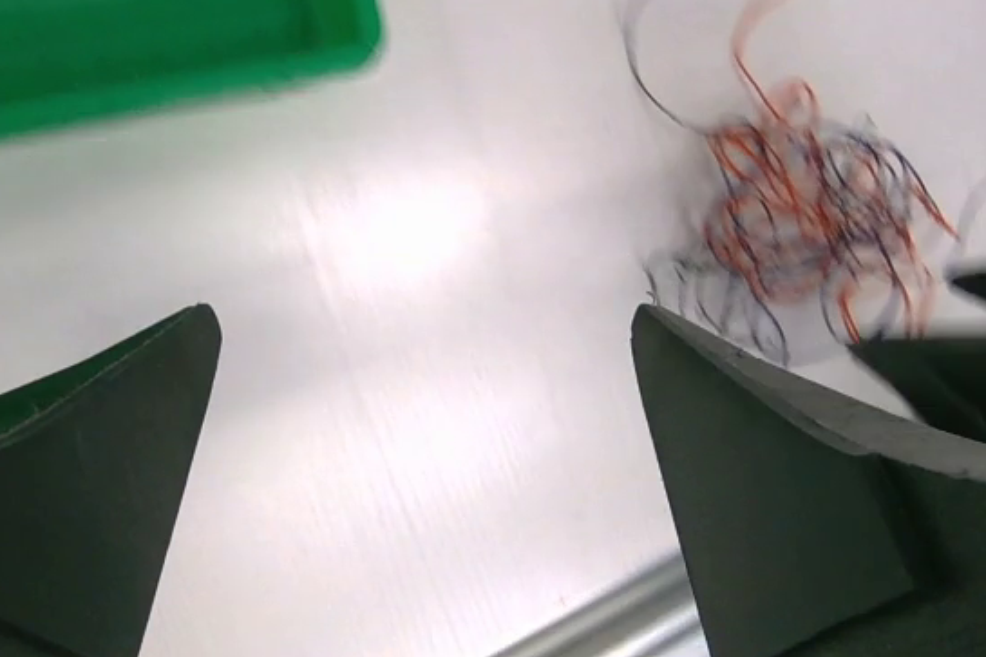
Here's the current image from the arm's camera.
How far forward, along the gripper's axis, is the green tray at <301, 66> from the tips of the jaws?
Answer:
Approx. 17.5 cm.
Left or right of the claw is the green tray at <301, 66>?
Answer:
I'm going with left.
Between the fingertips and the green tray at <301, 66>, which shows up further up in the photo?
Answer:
In the photo, the green tray at <301, 66> appears further up.
